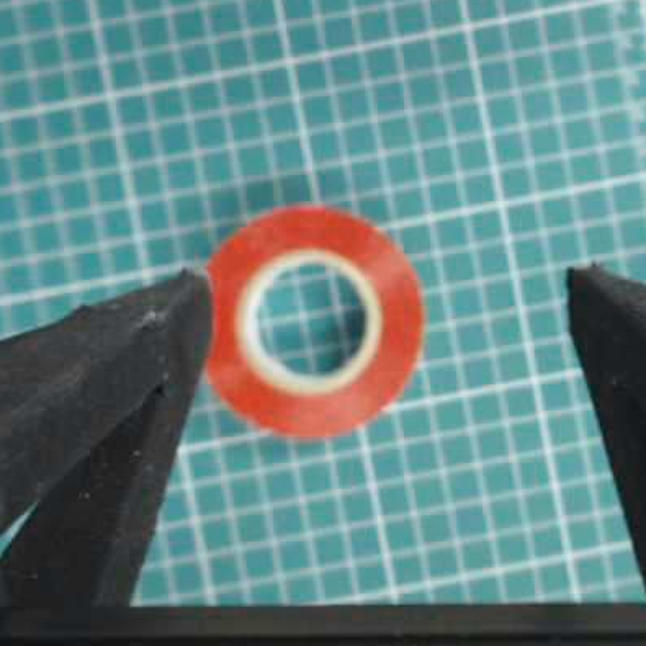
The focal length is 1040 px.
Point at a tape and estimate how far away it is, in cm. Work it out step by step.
Pixel: (296, 404)
Opposite edges: (313, 437), (317, 207)
Size in the image = sqrt((317 - 313)^2 + (437 - 207)^2) = 230 px
Real size: about 5.9 cm
Distance = focal length * real size / size in the image = 1040 * 5.9 / 230 = 26.7 cm
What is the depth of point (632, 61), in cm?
28.4
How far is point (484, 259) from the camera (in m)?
0.286
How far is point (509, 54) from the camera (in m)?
0.284
